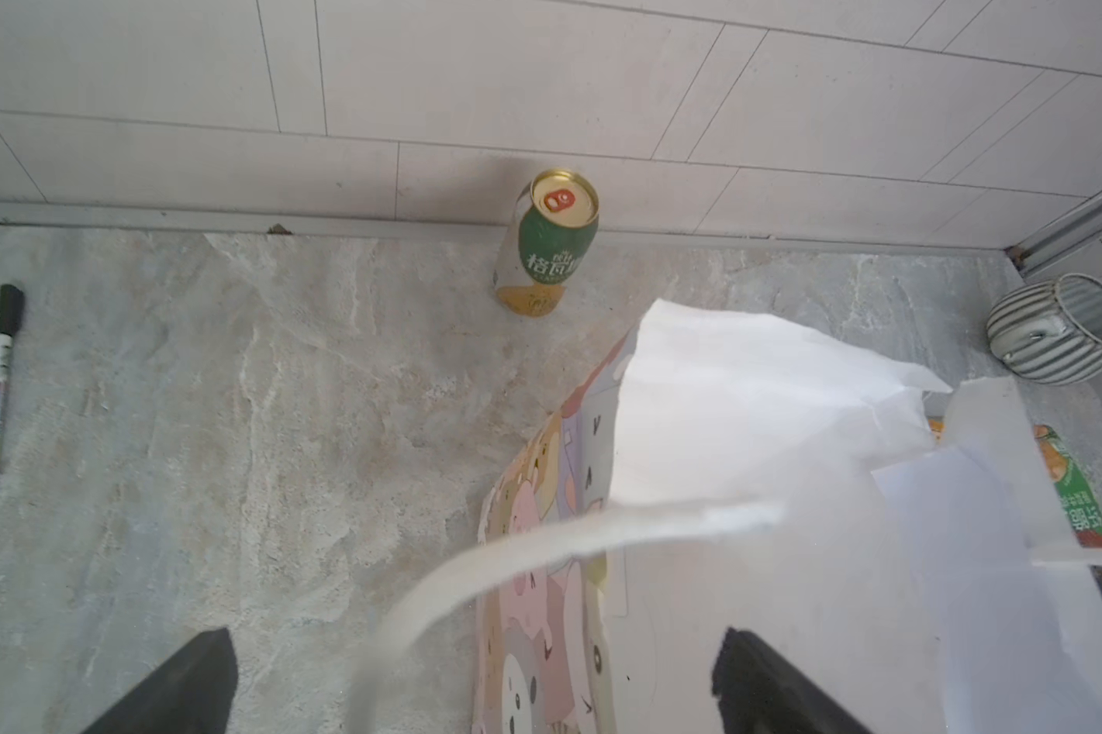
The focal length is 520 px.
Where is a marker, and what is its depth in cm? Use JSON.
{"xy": [12, 298], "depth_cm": 39.3}
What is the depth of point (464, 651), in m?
0.353
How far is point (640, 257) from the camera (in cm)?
52.9
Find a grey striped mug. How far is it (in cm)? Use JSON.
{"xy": [1061, 326], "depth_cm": 49.1}
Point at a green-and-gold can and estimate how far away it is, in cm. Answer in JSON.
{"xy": [554, 220], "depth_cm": 37.7}
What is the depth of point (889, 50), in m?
0.416
